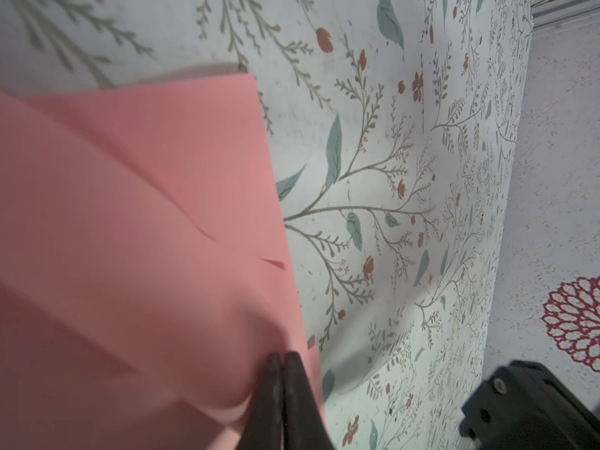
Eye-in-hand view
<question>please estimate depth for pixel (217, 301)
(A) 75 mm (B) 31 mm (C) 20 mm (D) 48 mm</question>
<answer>A</answer>
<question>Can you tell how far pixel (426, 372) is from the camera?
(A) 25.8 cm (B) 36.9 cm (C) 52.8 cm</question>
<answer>A</answer>
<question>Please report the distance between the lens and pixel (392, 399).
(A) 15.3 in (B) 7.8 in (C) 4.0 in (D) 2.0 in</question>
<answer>B</answer>
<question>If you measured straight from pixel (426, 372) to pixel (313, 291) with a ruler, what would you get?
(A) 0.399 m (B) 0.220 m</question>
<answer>B</answer>
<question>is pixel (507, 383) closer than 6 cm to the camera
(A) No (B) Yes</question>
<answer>A</answer>
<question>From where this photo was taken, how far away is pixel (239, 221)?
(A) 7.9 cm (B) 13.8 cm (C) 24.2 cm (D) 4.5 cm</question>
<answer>A</answer>
